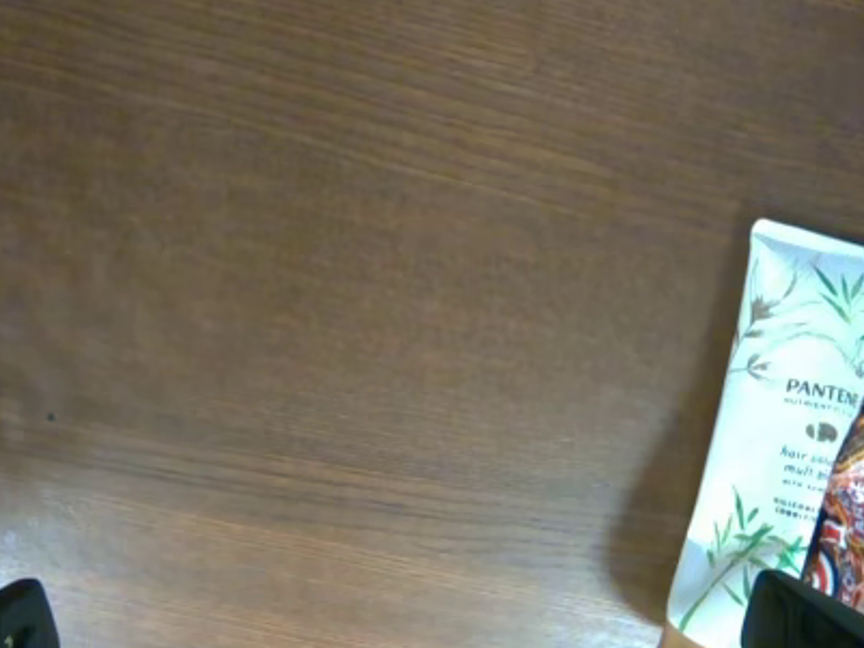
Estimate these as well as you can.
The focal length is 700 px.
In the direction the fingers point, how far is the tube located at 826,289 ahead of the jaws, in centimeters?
about 21.1 centimeters
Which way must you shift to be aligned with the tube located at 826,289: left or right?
right
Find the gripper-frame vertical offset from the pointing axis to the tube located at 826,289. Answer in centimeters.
2.8 centimeters down
